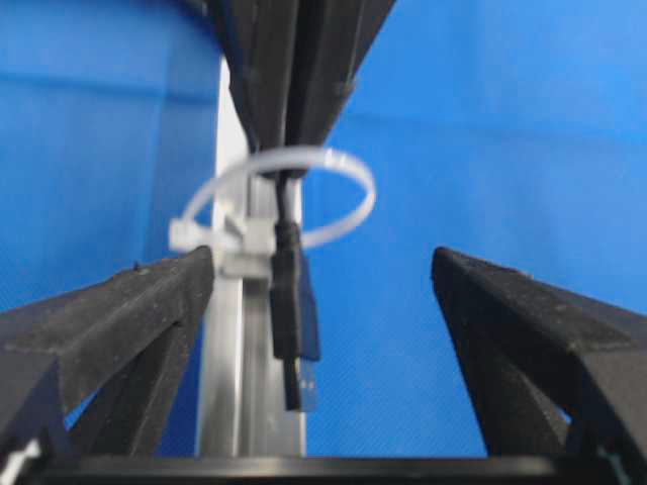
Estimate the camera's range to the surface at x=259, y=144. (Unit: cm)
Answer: 16.7cm.
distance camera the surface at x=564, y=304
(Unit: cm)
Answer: 10.4cm.
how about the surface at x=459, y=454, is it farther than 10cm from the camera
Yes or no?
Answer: Yes.
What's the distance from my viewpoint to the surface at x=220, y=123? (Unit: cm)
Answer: 23.4cm.
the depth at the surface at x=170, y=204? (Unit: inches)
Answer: 9.5in.
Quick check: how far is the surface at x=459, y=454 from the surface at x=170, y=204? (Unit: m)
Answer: 0.135m.
